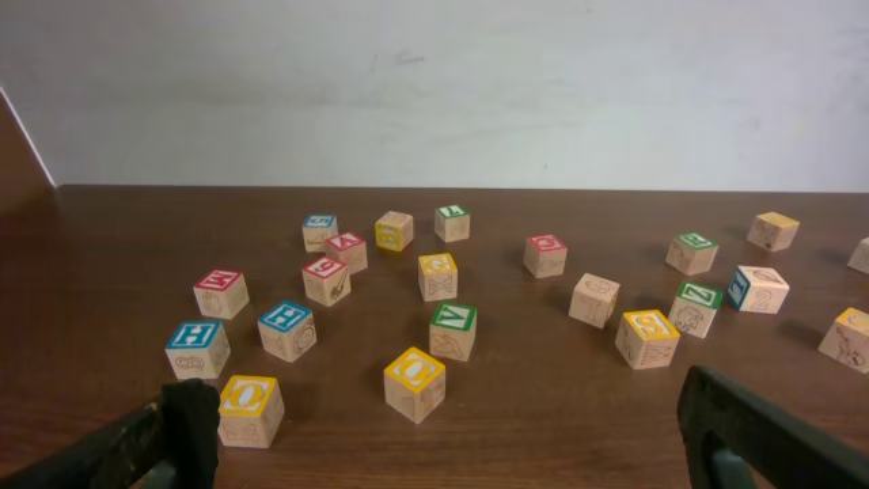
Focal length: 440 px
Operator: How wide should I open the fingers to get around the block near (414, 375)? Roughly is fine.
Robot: 4 centimeters.
